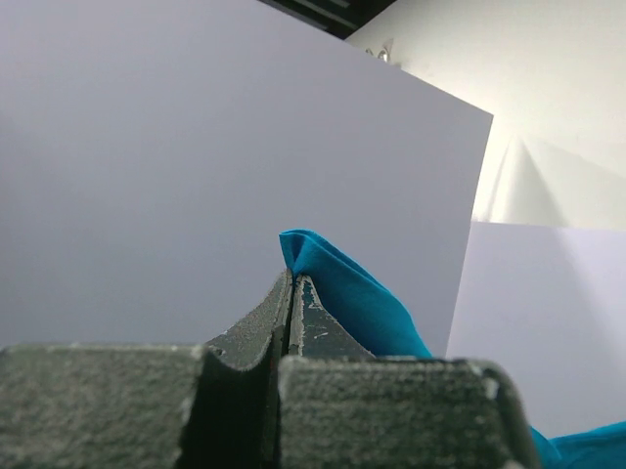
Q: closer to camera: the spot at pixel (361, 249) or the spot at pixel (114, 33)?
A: The spot at pixel (114, 33).
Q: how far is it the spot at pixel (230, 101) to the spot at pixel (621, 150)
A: About 37.0 inches.
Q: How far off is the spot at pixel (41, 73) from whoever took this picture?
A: About 27.5 inches.
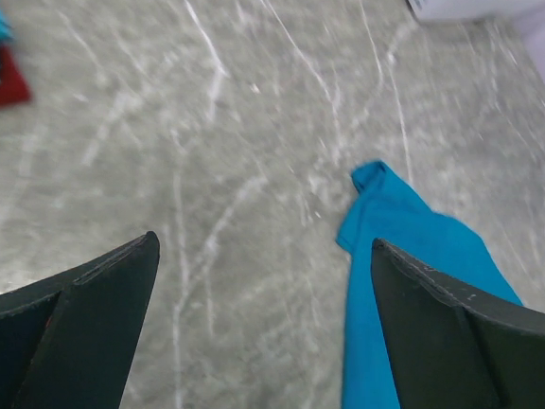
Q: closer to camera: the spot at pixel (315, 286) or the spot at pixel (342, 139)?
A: The spot at pixel (315, 286).
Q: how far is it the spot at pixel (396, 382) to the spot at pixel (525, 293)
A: About 19.2 inches.
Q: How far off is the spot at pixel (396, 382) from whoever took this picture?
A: About 4.6 inches.
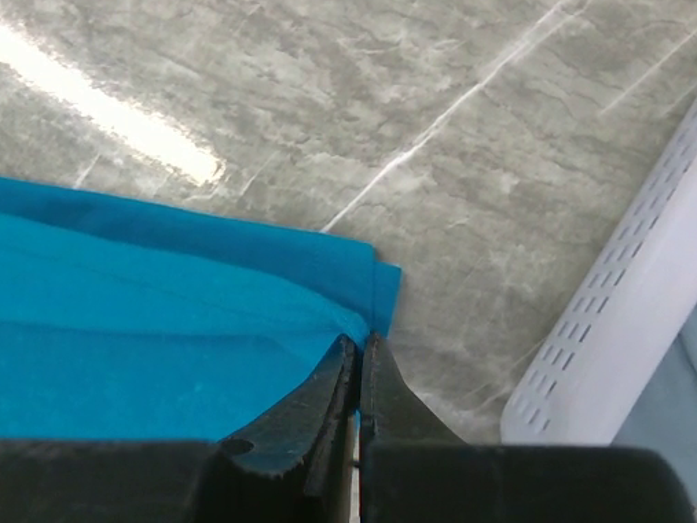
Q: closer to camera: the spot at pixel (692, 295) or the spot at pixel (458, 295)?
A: The spot at pixel (692, 295).
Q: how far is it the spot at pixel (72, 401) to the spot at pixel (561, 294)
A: About 7.6 inches.
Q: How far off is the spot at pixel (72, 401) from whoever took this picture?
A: About 8.0 inches.
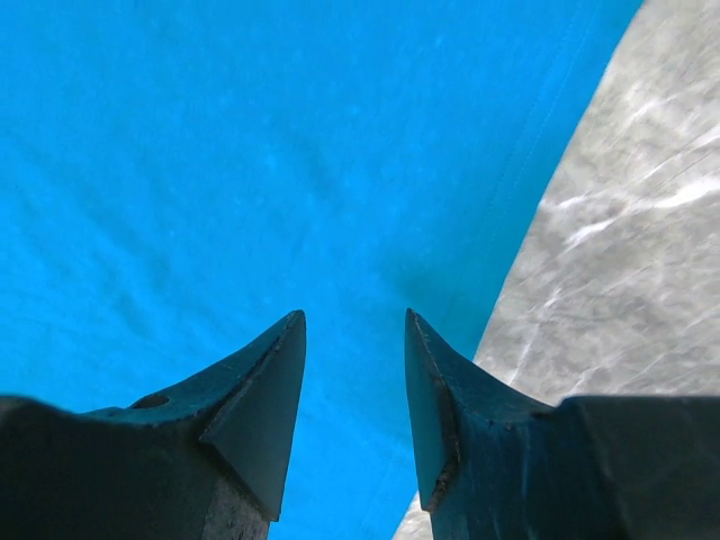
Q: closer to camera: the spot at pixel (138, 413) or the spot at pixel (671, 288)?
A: The spot at pixel (138, 413).
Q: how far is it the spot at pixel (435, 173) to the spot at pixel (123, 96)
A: About 5.1 inches.
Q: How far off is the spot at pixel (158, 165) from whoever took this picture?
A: About 7.4 inches.
